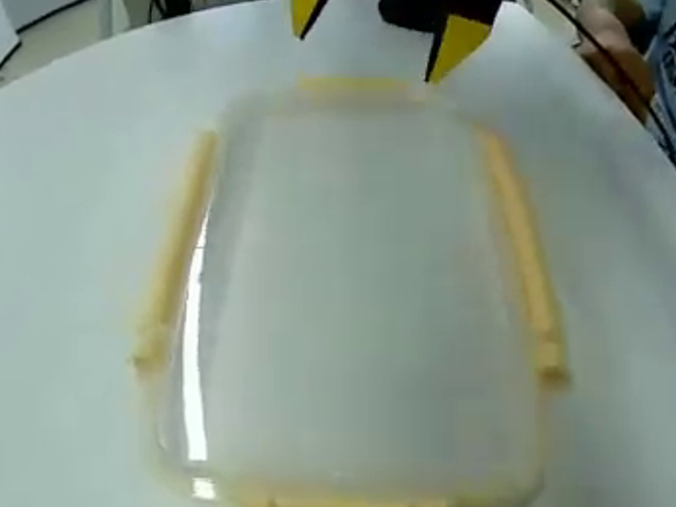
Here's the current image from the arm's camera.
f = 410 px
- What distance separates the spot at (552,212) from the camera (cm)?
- Depth: 17.8 cm.
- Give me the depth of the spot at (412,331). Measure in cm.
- Around 14.4 cm.
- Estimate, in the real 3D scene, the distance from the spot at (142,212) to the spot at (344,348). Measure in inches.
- Roughly 4.7 in in a straight line.
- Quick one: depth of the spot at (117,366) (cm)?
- About 13.8 cm.
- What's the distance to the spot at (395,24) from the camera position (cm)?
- The spot at (395,24) sits about 29.8 cm away.
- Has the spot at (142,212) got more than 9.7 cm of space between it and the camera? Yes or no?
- yes
